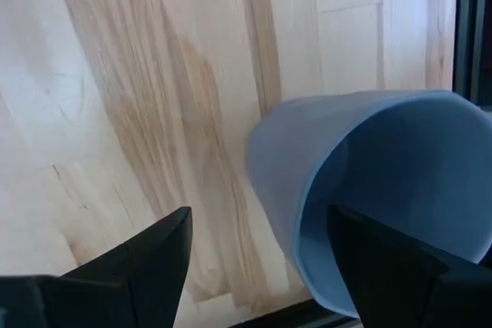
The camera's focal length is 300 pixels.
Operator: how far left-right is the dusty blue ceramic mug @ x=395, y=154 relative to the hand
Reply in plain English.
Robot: About 7.6 centimetres to the right.
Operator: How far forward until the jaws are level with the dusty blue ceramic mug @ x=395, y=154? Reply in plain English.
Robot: Roughly 5.1 centimetres.
